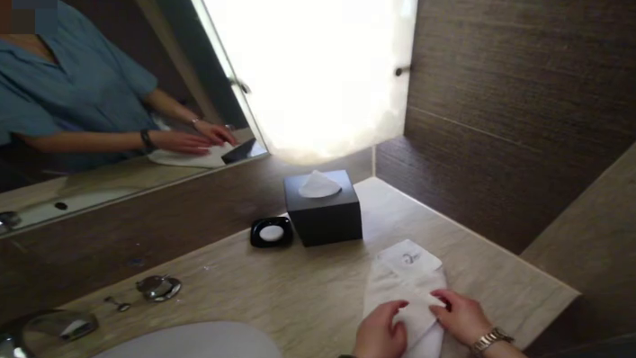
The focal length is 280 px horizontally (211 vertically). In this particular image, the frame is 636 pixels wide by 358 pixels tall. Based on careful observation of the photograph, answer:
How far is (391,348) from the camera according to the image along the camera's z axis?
287 mm

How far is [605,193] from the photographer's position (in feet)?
1.075

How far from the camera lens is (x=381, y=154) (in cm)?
73.7

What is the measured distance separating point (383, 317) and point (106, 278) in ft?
1.782

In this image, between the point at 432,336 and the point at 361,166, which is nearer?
the point at 432,336

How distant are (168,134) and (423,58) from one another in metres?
0.721

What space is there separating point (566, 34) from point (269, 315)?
641mm

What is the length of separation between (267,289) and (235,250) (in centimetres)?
14.6

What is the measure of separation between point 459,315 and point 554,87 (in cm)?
41.8

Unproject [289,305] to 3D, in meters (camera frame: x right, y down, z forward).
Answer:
(-0.055, 0.302, 0.486)

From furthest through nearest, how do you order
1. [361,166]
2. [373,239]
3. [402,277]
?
[361,166], [373,239], [402,277]

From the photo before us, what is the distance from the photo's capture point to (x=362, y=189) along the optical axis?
780mm

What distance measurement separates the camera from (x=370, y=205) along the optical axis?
718 millimetres

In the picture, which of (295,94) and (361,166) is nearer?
(295,94)

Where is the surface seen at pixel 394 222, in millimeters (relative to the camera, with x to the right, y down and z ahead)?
(181, 133, 647)

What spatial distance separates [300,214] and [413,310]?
30.4 cm

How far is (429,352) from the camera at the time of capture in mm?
344

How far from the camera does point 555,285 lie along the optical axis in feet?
1.405

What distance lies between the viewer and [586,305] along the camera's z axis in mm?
408

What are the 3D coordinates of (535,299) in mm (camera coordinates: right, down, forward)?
(393, 283, 407)

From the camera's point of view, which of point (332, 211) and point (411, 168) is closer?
point (332, 211)

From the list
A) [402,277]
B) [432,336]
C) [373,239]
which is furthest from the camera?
[373,239]

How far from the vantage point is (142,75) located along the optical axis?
43.06 inches
